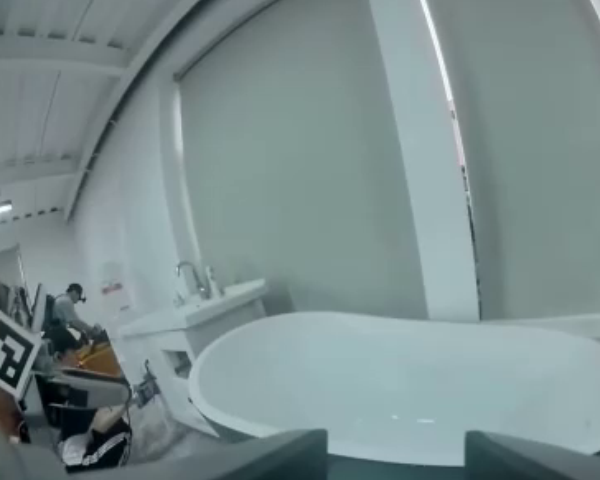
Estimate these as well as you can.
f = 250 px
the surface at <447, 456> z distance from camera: 24.5 cm
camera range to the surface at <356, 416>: 81.4 cm
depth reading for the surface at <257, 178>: 154.0 cm
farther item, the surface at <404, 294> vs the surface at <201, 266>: the surface at <201, 266>
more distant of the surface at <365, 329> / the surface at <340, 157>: the surface at <340, 157>
